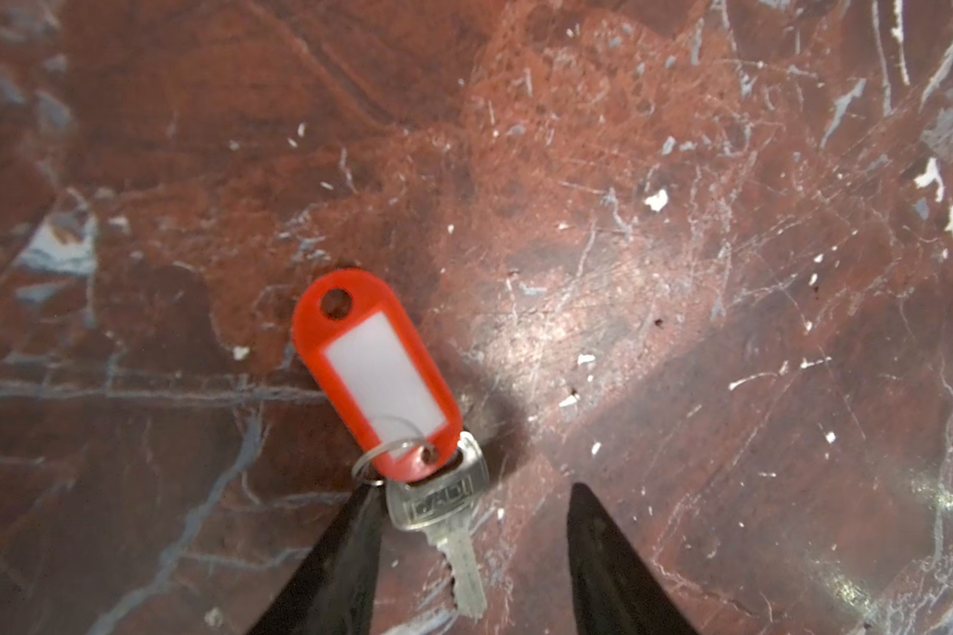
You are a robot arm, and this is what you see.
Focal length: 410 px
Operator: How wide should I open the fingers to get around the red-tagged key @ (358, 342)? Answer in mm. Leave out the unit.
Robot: 22
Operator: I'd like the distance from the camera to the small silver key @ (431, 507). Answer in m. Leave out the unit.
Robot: 0.098
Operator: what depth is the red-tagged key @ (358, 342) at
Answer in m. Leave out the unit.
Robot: 0.084
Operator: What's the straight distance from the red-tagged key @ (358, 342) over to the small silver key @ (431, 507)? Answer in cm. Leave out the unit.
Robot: 4.4
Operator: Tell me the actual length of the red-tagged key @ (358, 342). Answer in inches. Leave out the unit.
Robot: 1.9
